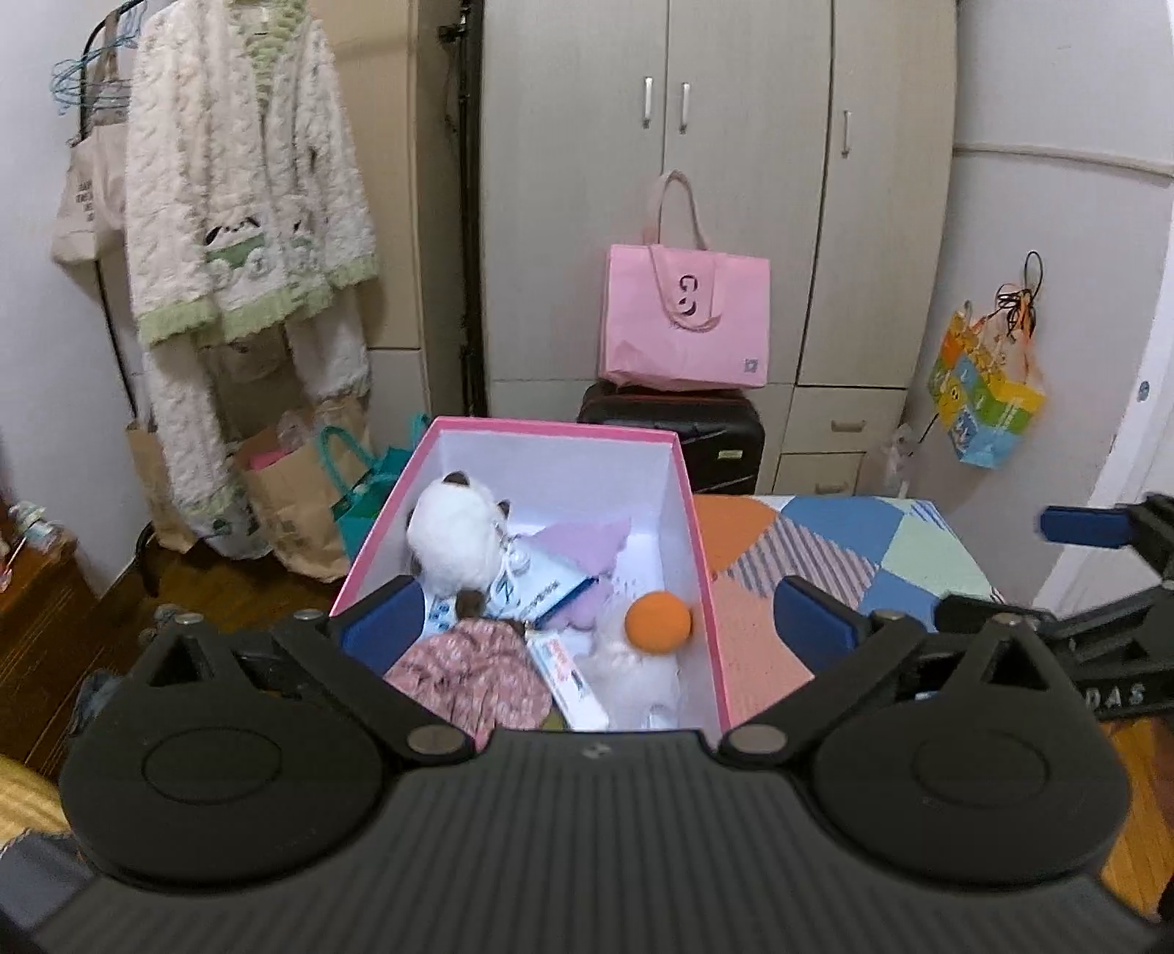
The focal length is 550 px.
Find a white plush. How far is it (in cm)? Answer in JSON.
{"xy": [454, 528], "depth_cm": 35.7}
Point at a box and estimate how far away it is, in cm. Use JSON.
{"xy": [556, 472], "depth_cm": 45.7}
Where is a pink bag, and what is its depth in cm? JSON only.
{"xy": [687, 319], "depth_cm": 98.5}
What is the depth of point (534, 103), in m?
0.87
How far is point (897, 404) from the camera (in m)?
1.25
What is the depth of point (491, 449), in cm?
45.1
